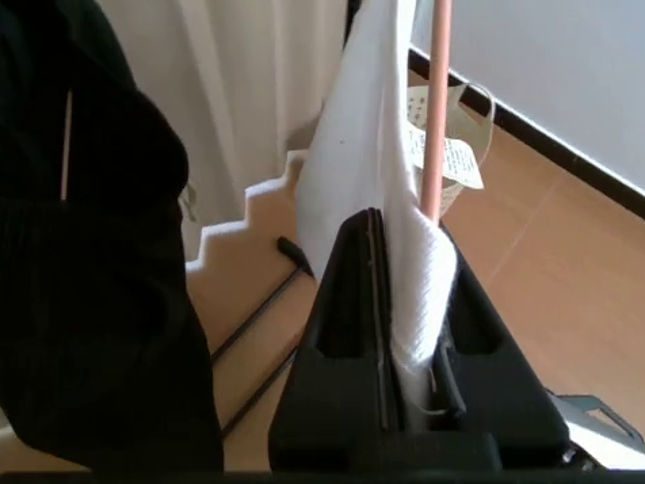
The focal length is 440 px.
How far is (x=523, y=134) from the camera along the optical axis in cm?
157.7

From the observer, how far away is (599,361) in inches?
47.04

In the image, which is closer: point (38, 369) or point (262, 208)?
point (38, 369)

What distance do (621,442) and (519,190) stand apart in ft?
2.886

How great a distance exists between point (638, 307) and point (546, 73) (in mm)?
805

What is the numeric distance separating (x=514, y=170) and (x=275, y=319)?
1011mm

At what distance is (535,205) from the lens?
1.482 m

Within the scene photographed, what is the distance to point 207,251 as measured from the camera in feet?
4.682

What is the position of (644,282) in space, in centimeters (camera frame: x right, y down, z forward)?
(103.5, 13.1, 131.3)

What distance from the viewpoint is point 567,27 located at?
1.236m

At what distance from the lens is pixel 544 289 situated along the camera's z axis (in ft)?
4.323

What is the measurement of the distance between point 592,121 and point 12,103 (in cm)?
155.0

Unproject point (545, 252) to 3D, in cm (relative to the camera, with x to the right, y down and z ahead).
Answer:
(73.8, 3.6, 138.6)

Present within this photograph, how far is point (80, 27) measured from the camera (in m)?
0.374

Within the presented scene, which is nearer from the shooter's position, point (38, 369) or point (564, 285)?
point (38, 369)

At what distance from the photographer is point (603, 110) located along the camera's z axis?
4.333ft

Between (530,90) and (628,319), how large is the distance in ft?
2.689

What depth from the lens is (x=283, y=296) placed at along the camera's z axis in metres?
1.354

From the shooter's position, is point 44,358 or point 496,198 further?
point 496,198

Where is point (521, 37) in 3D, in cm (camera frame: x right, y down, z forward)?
(64.1, -66.2, 135.7)

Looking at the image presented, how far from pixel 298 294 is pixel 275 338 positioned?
150 mm
